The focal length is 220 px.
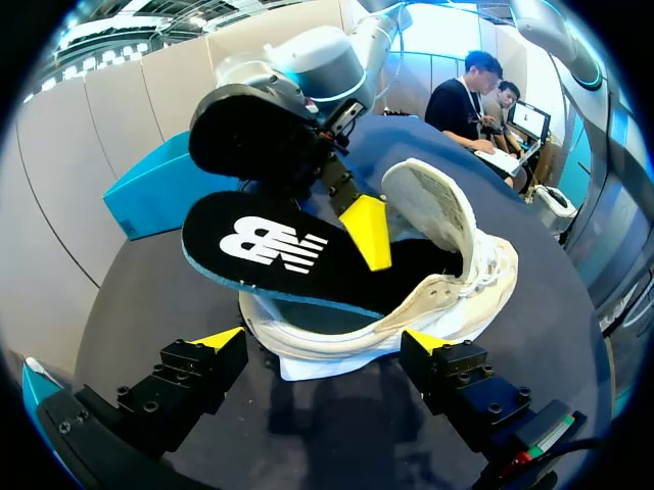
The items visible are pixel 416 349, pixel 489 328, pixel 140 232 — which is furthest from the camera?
pixel 140 232

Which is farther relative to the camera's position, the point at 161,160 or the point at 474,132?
the point at 474,132

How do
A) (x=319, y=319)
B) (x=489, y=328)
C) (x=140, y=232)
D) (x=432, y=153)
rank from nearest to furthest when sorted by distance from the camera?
(x=319, y=319)
(x=489, y=328)
(x=140, y=232)
(x=432, y=153)

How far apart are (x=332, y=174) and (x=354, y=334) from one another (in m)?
0.100

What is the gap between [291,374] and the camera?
6.51 inches

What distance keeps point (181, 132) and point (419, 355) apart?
8.949 feet

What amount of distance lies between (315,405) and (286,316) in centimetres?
10.4

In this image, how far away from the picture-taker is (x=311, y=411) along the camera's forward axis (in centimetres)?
15.3

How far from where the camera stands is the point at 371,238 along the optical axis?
0.364 feet

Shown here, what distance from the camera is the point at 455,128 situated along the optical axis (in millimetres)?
968

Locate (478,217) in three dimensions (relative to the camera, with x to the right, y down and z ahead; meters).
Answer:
(0.265, -0.056, 0.300)

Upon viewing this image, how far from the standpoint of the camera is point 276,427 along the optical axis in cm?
14.3

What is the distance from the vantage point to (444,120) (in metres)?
0.981

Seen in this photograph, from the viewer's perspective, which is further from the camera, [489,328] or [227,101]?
[489,328]

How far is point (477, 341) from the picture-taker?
17.2 cm

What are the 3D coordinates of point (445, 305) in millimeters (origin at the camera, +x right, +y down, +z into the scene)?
(77, 36, 120)

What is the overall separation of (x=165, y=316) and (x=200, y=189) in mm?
215

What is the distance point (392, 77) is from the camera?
58.19 inches

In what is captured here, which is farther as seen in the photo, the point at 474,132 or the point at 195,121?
the point at 474,132

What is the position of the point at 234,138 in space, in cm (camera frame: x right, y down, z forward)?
(-5.8, -7.3, 11.8)

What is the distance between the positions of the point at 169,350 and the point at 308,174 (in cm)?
13.5

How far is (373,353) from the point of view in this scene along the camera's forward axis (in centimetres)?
14.3

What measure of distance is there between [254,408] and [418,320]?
0.548 feet
